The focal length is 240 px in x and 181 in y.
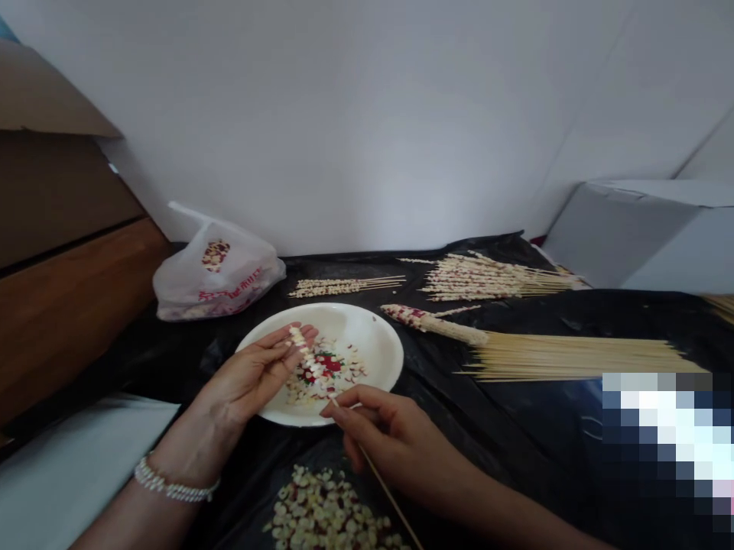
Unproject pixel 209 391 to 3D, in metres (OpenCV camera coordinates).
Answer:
(-0.141, 0.138, 0.197)

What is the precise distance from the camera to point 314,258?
2.123 ft

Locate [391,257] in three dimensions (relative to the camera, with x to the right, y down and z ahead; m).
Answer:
(0.061, -0.061, 0.650)

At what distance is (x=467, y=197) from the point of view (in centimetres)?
58.4

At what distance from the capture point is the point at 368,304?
1.563 ft

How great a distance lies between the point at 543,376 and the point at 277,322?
371 millimetres

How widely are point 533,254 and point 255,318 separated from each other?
2.134ft

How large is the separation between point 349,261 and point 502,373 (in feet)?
1.42

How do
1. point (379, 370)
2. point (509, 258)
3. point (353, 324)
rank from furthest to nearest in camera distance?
point (509, 258)
point (353, 324)
point (379, 370)

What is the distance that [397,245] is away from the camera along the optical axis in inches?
25.96

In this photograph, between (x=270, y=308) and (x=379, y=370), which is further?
(x=270, y=308)

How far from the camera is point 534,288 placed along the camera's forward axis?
19.81 inches

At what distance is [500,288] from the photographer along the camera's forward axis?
498mm

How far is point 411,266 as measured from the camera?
1.969 feet

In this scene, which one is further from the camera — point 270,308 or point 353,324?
point 270,308

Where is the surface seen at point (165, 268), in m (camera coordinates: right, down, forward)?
(-0.332, -0.014, 0.359)

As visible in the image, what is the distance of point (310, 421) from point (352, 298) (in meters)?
0.30

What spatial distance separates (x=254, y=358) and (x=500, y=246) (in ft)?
2.12

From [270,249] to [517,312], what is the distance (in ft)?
1.53

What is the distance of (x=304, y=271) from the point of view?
0.59 metres

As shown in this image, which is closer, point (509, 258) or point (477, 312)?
point (477, 312)

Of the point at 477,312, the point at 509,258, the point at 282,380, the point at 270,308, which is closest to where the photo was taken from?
the point at 282,380

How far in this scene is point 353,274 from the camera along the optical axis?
0.57 metres
